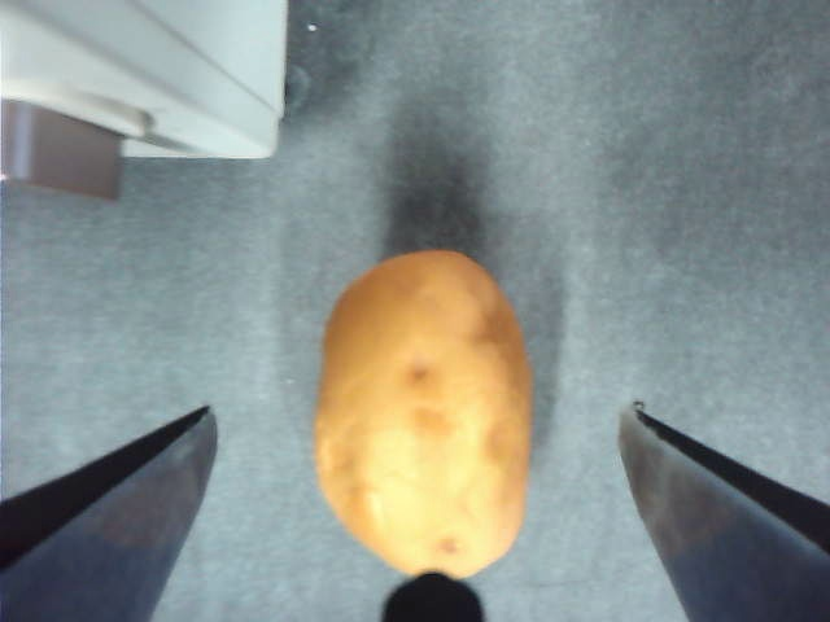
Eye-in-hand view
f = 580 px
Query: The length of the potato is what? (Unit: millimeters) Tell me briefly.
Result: It's about 87 mm long.
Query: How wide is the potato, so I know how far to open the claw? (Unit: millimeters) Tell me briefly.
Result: It's about 60 mm across.
